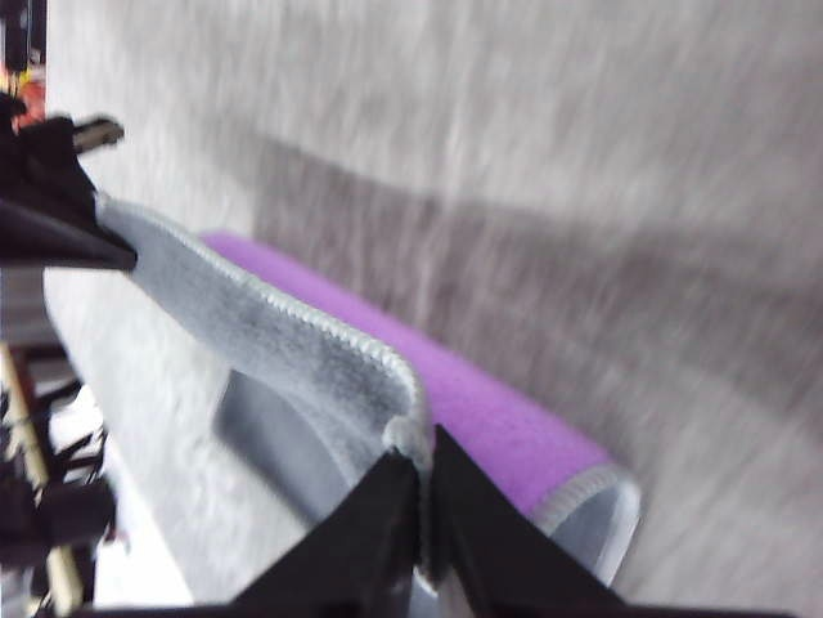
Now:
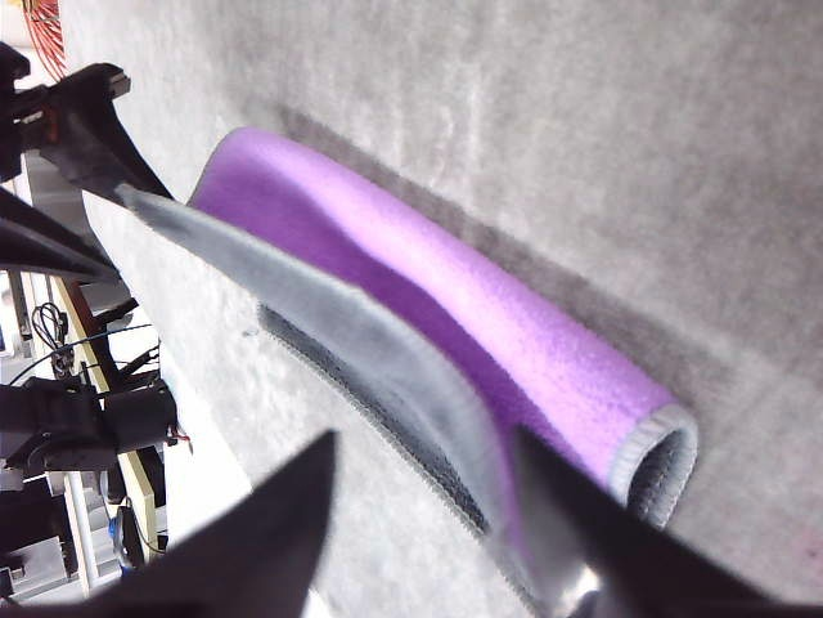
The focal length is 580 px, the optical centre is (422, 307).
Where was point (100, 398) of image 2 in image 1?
[38, 491]
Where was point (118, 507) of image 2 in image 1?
[39, 607]
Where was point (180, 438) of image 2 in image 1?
[118, 537]
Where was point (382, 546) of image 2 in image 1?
out of view
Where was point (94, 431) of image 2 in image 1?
[25, 525]
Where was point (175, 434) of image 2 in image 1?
[113, 533]
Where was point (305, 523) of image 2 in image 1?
on the gripper
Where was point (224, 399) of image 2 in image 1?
[168, 502]
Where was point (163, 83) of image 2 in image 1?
[141, 193]
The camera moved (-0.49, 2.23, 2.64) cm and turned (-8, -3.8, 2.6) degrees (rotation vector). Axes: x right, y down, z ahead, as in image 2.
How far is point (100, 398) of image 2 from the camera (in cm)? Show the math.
Same point in image 1: (38, 491)
Lens distortion: small
Corrected for the turn = (38, 491) rotated by (8, 3.8, -2.6) degrees = (109, 415)
Shift in y = 415 - 398 = 17 px
Pixels from centre = 415 - 307 = 108 px
Depth = (focal length × move down - pixels from centre × move ahead) / shift = (580 × 2.23 - 108 × 2.64) / 17 = (1293.4 - 285.12) / 17 = 1008.28 / 17 = 59.3 cm
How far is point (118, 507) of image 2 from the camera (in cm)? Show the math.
Same point in image 1: (39, 607)
Lens distortion: small
Corrected for the turn = (39, 607) rotated by (8, 3.8, -2.6) degrees = (123, 516)
Shift in y = 516 - 507 = 9 px, too small to triangulate
Depth by eye ≈ 102.8 cm
